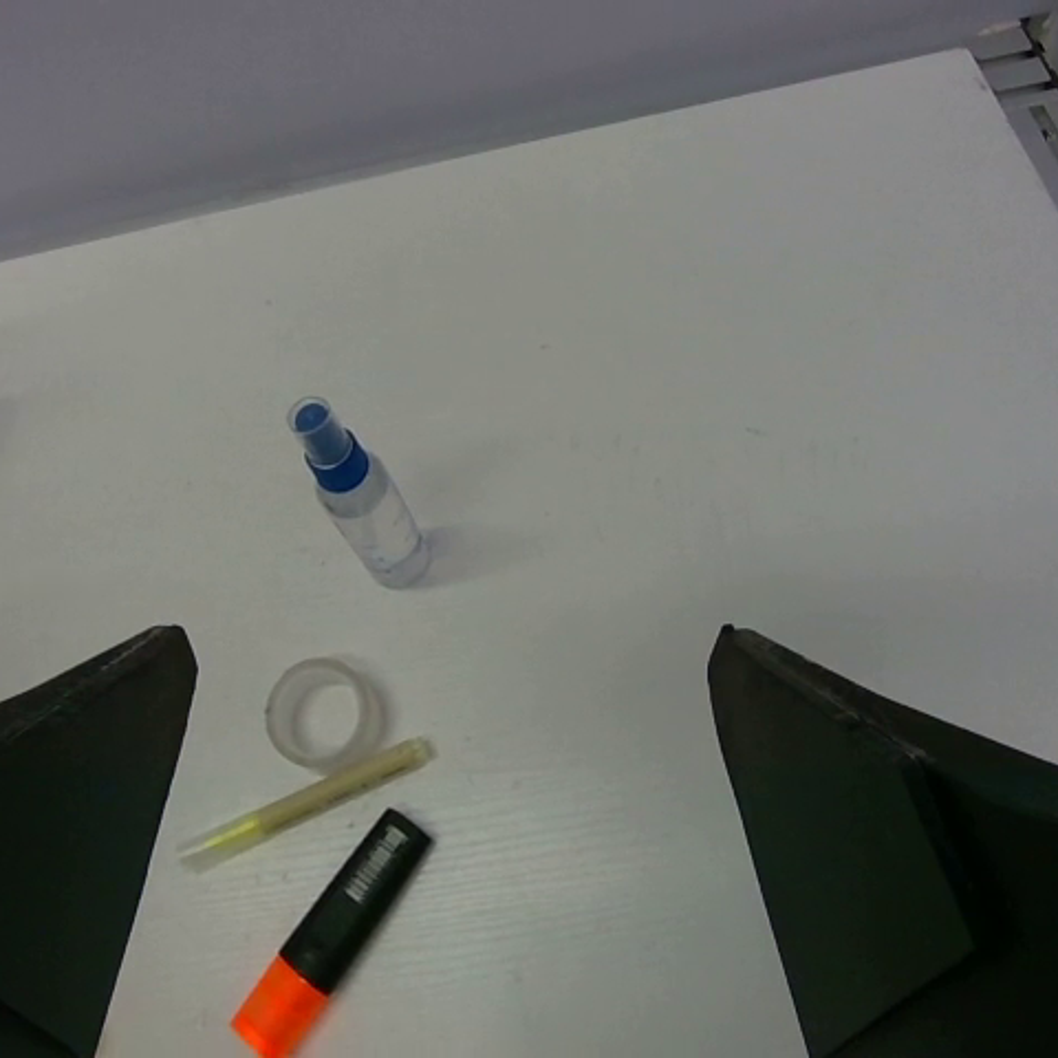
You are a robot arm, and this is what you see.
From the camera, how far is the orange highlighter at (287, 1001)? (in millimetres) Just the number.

340

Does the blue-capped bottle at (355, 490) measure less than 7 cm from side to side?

yes

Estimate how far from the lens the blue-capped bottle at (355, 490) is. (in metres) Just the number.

0.35

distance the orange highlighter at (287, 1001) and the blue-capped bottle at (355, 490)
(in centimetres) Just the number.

20

